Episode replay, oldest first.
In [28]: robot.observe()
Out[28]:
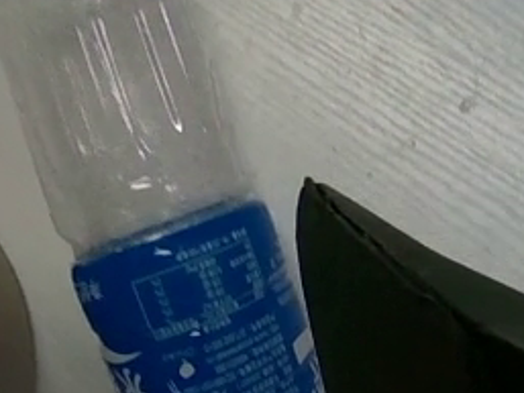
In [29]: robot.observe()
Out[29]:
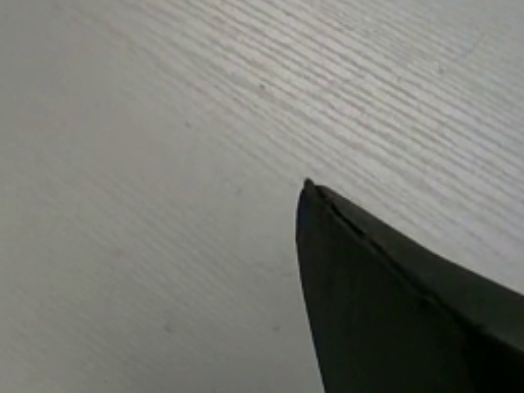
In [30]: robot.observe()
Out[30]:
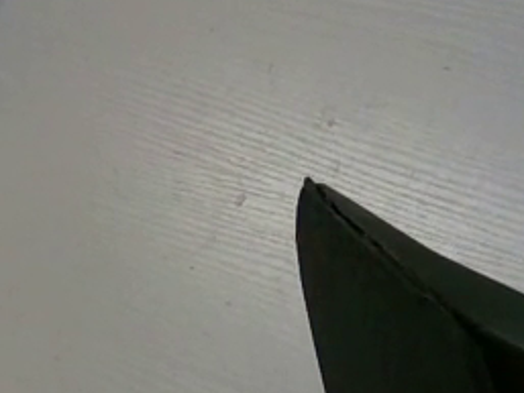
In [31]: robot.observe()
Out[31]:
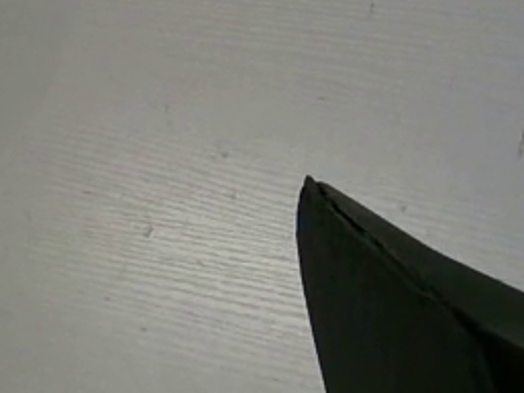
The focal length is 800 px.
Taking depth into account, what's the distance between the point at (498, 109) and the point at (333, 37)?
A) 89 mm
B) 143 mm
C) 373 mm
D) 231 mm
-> A
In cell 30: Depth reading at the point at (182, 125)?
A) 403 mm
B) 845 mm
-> A
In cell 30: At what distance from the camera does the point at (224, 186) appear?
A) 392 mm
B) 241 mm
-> A
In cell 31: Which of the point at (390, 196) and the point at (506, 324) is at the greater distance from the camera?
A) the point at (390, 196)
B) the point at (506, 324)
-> A
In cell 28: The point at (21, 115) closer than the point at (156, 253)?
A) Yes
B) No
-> B
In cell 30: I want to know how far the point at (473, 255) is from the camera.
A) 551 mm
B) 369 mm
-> B
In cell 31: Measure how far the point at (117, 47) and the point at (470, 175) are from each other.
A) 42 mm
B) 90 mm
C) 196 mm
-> C
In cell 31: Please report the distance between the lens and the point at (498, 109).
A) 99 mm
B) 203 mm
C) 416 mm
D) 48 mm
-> C
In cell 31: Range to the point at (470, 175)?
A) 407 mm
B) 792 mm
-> A
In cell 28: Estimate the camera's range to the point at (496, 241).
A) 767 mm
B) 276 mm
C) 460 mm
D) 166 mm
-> B
